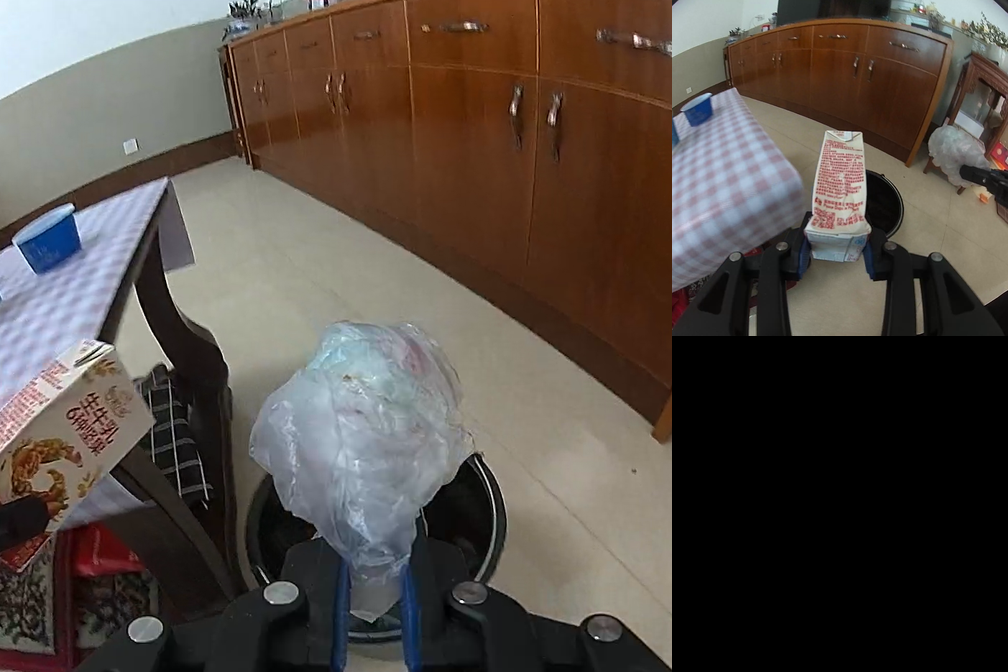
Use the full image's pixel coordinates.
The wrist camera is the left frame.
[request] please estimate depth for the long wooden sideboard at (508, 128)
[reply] about 0.734 m
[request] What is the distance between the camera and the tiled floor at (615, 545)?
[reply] about 0.509 m
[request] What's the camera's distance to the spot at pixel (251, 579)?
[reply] about 0.553 m
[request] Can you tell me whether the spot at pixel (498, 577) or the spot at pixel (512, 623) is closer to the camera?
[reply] the spot at pixel (512, 623)
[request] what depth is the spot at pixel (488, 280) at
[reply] about 0.998 m
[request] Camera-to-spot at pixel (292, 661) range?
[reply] about 0.059 m
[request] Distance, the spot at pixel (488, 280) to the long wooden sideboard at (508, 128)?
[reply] about 0.380 m
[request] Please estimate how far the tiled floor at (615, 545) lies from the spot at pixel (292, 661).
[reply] about 0.670 m
